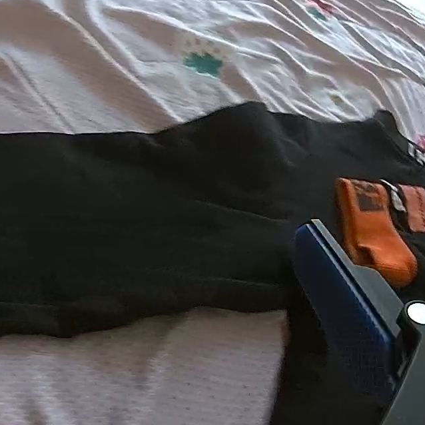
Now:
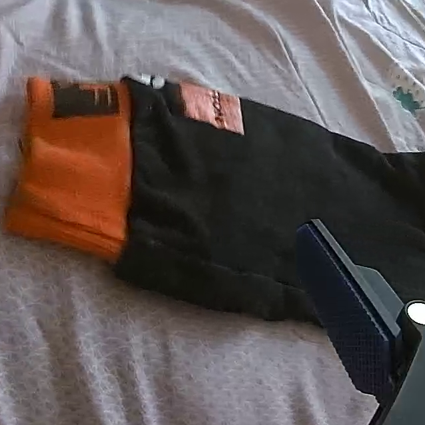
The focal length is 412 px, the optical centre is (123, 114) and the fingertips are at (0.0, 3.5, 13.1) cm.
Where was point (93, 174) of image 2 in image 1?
out of view
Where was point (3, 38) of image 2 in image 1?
out of view
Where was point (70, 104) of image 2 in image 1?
out of view
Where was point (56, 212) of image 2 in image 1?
out of view
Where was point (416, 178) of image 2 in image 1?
[191, 147]
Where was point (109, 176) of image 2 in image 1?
out of view
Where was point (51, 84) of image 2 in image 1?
out of view
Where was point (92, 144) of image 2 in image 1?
out of view
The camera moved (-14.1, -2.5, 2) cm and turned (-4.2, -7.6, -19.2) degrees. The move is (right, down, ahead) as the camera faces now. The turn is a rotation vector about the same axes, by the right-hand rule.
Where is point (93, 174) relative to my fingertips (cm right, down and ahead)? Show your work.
Match in image 1: out of view, so can't triangulate
Depth ≈ 17.1 cm
Right of the camera = (x − centre x) × depth / focal length = (93 − 123) × 17.1 / 412 = -1.2 cm
Down from the camera = (y − centre y) × depth / focal length = (174 − 114) × 17.1 / 412 = 2.5 cm
From the fingertips = (right, down, depth) − fingertips = (-1.2, 2.5, 17.1) − (0.0, 3.5, 13.1) = (-1.2, -1.0, 4.0) cm
Between the fingers? no
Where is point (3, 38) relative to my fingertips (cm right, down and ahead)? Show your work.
Match in image 1: out of view, so can't triangulate
Depth ≈ 19.0 cm
Right of the camera ≈ -5.8 cm
Down from the camera ≈ -3.6 cm
From the fingertips = (right, down, depth) − fingertips = (-5.8, -3.6, 19.0) − (0.0, 3.5, 13.1) = (-5.8, -7.1, 5.9) cm
Between the fingers? no
